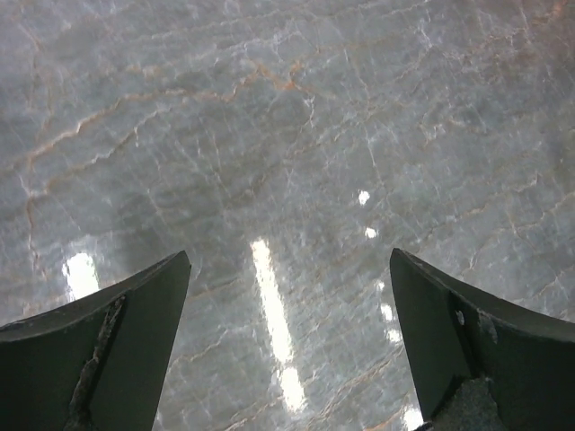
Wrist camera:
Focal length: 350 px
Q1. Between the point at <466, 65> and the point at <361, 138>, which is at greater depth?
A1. The point at <466, 65> is the more distant one.

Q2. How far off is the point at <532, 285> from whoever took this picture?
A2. Close to 35.6 centimeters.

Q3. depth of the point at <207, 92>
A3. Depth: 24.6 centimeters.

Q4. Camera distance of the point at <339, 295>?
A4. 27.5 centimeters, roughly.

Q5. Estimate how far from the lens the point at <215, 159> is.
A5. 24.5 centimeters from the camera.

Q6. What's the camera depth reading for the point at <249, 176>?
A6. Roughly 25.4 centimeters.

